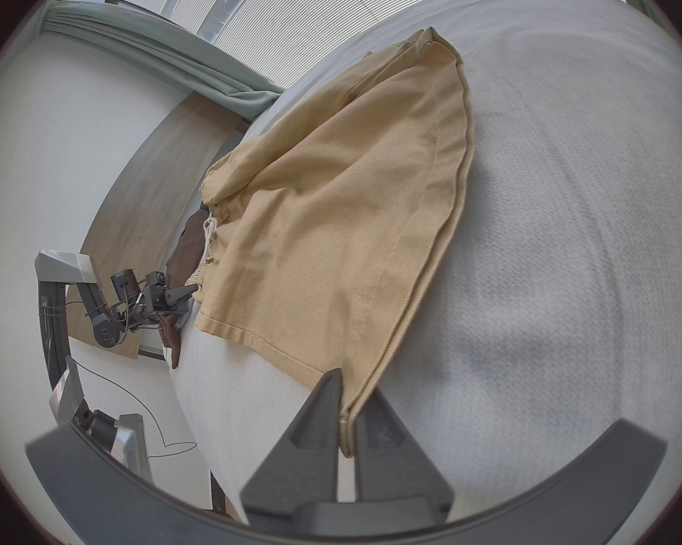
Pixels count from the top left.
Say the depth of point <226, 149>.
98.1 cm
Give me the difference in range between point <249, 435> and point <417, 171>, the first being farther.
2.6 cm
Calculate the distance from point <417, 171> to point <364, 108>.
7.2 cm
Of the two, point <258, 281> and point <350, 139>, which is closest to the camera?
point <350, 139>
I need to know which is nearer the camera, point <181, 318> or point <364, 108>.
point <364, 108>
